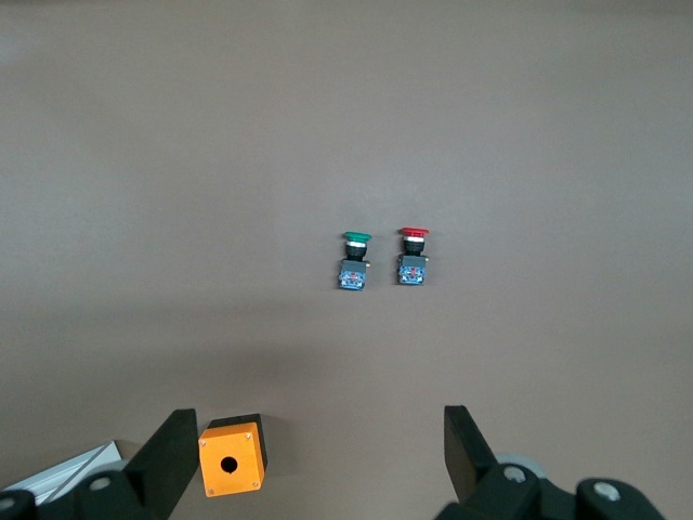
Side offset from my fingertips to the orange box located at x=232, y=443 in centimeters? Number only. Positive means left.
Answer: 13.9
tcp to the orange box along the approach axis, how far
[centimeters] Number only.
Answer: 36.2
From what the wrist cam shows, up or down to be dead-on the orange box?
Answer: down
